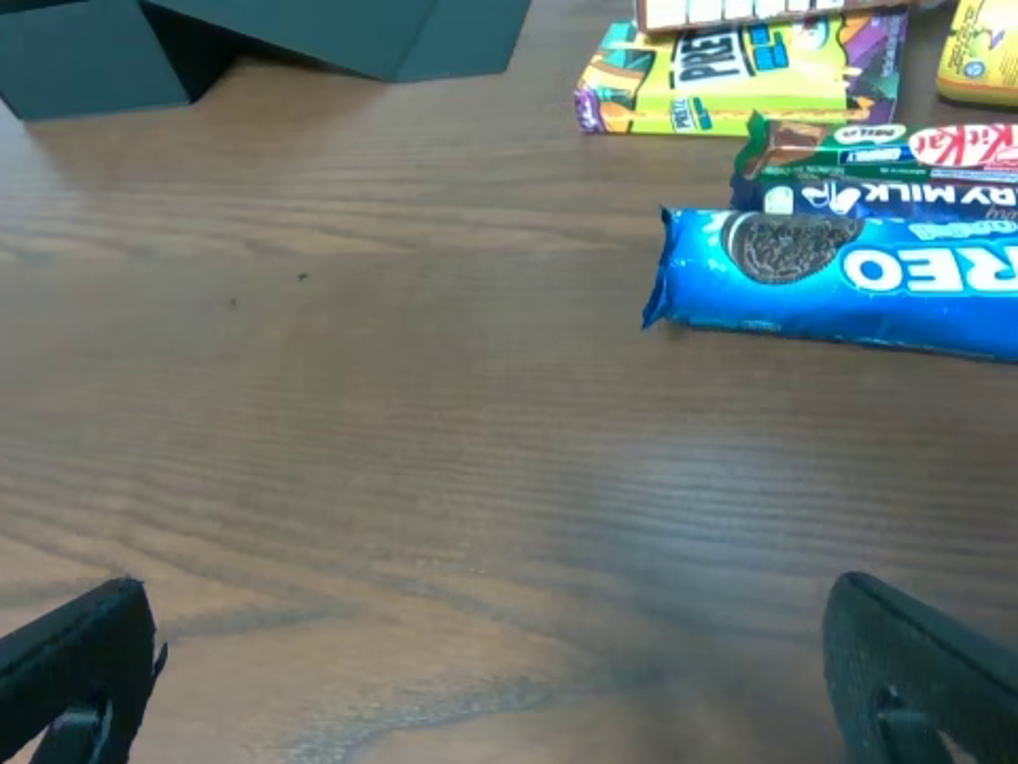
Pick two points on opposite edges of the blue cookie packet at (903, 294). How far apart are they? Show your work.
Actual size ≈ 4.2 cm
Edges: (902, 345), (906, 220)
Size in the image = √((906 − 902)² + (345 − 220)²) = 125 px
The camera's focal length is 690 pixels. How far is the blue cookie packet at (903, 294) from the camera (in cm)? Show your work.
Distance = focal length × actual size ÷ size in the image = 690 × 4.2 ÷ 125 = 23.2 cm
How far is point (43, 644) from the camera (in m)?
0.07
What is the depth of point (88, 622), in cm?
8.1
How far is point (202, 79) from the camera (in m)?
0.52
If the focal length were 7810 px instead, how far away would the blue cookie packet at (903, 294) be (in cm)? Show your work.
Distance = focal length × actual size ÷ size in the image = 7810 × 4.2 ÷ 125 = 262.4 cm
